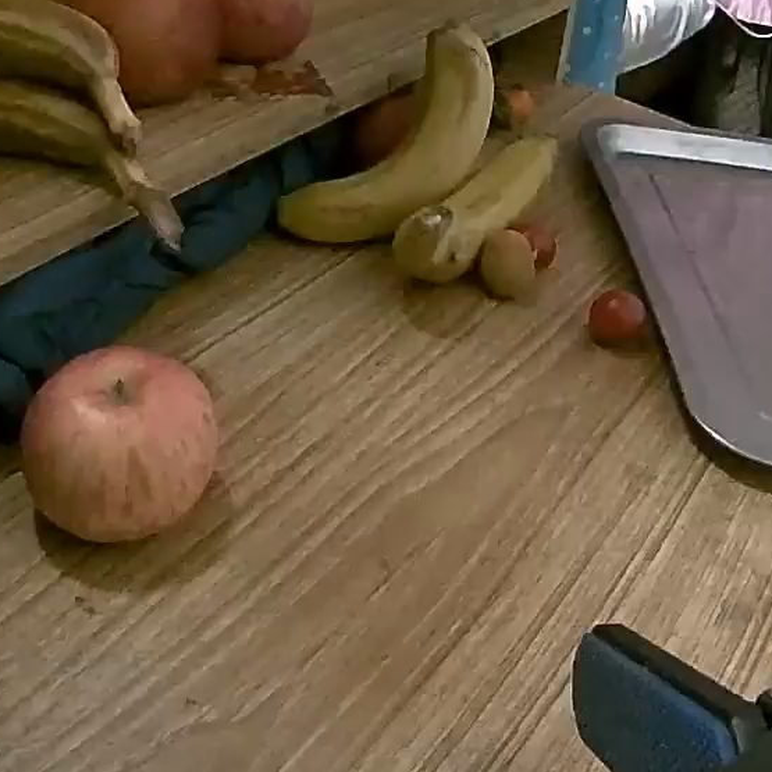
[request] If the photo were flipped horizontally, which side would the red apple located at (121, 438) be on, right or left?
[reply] right
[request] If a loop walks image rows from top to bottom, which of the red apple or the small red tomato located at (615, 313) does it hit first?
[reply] the small red tomato
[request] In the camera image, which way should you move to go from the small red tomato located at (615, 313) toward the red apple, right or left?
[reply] left
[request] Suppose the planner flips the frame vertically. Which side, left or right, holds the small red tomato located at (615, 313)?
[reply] right
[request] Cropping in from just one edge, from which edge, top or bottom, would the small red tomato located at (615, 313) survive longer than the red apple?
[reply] bottom
